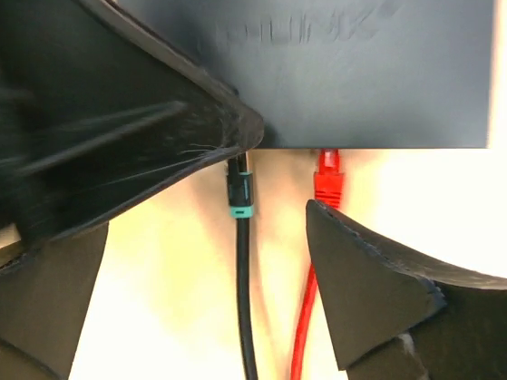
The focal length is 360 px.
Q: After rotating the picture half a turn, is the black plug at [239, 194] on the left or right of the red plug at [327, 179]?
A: right
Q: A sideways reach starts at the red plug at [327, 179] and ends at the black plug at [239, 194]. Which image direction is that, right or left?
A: left
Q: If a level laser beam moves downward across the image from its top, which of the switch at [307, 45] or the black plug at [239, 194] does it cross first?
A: the switch
